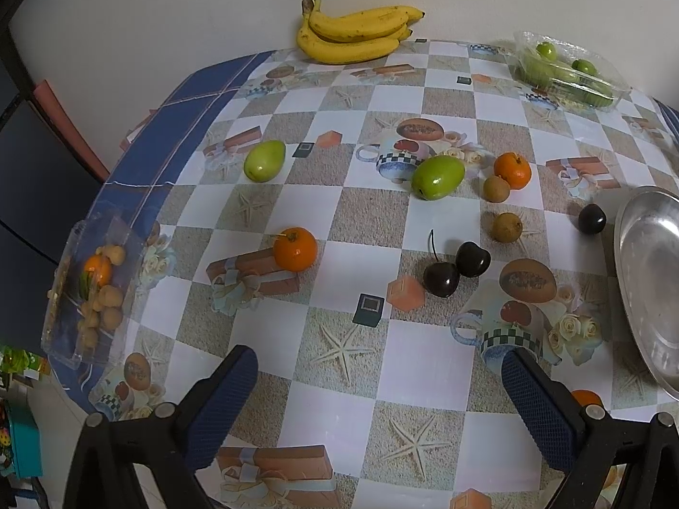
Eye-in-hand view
If the camera image is displayed rotated a half-turn, which side, left or right, would the dark fruit at pixel (471, 260) be on relative to the orange at pixel (296, 243)? left
Which half of the photo would a careless crop have to discard to lose the dark fruit at pixel (471, 260), left or right? right
To narrow the gap between the green fruit at pixel (439, 174) and the orange at pixel (296, 243) by nudging only the orange at pixel (296, 243), which side of the orange at pixel (296, 243) do you touch, left or right, in the camera's view? left
